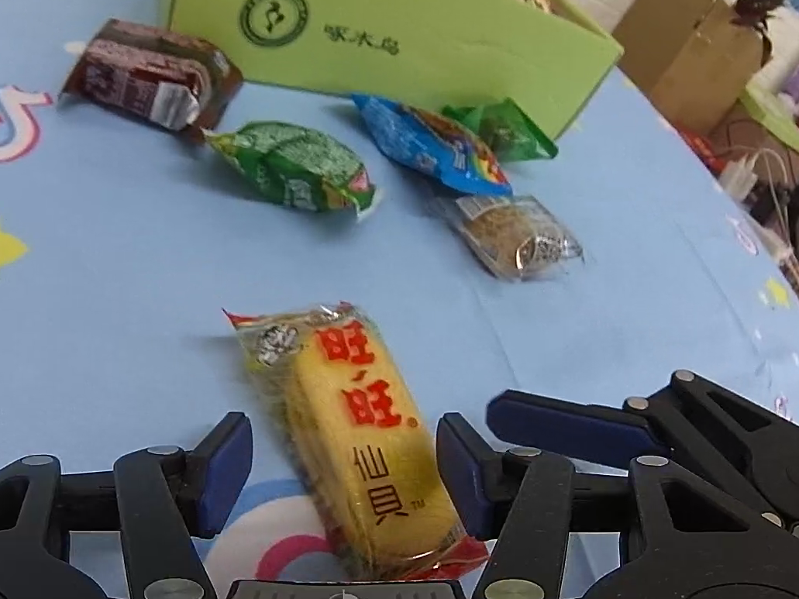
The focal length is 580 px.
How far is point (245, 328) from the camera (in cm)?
18.0
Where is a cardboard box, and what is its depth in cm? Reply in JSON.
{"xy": [685, 53], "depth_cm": 81.1}
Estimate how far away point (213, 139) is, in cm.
21.0
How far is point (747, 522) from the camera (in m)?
0.066
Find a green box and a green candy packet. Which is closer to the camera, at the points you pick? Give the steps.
Green box: at (332, 12), depth: about 27.2 cm
Green candy packet: at (297, 166), depth: about 21.5 cm
Depths: 21.5 < 27.2
Closer to the camera: green candy packet
